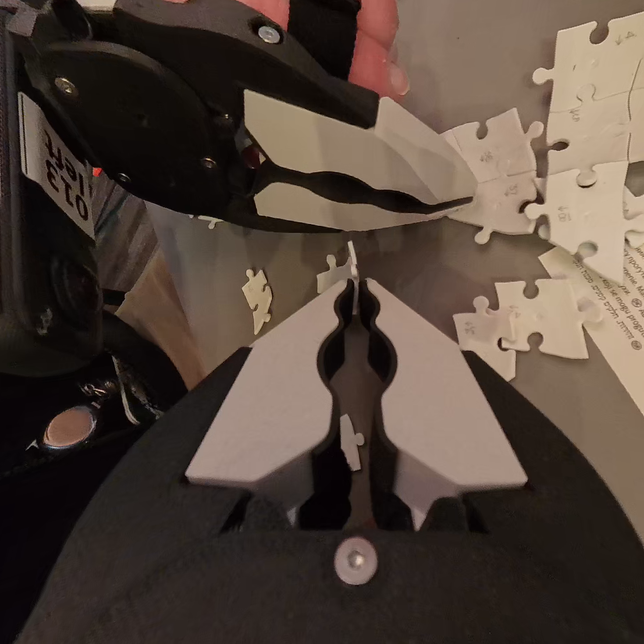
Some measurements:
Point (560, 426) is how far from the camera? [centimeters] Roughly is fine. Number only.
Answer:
11
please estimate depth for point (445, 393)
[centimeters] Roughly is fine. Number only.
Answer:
8
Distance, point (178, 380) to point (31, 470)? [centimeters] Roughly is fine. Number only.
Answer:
11
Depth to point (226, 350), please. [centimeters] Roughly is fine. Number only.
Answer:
27
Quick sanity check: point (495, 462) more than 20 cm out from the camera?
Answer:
No.
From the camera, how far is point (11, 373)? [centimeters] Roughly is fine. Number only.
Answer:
10
